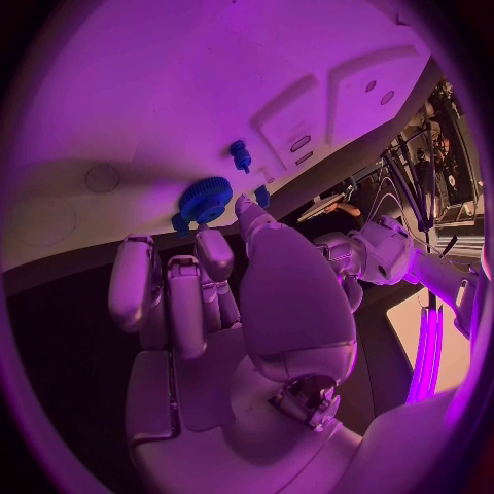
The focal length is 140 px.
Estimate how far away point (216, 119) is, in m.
0.07
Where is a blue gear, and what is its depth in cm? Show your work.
Pixel: (205, 201)
Edges: (180, 213), (230, 188)
Size in the image = √((230 - 180)² + (213 - 188)²) = 56 px
Physical size ≈ 5.7 cm
Distance = focal length · physical size / size in the image = 140 · 5.7 / 56 = 14.2 cm
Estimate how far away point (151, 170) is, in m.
0.08
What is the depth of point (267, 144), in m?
0.12
